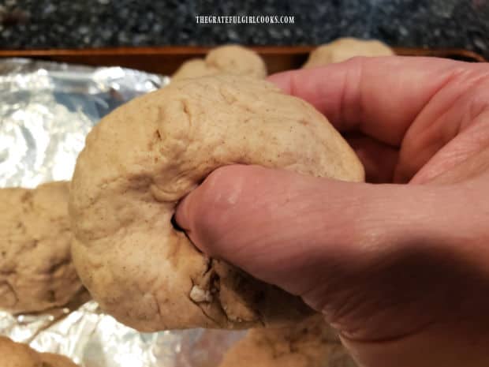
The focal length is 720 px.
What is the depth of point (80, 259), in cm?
19.0
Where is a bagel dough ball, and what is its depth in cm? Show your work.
Position in the image: (169, 172)
Edges: (102, 307), (275, 87)
Size in pixels = sqrt((275 - 102)^2 + (307 - 87)^2) = 280 px
True size ≈ 7.2 cm
Distance from the camera = focal length * true size / size in pixels = 720 * 7.2 / 280 = 18.5 cm
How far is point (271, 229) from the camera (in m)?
0.16
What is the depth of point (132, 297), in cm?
18.7
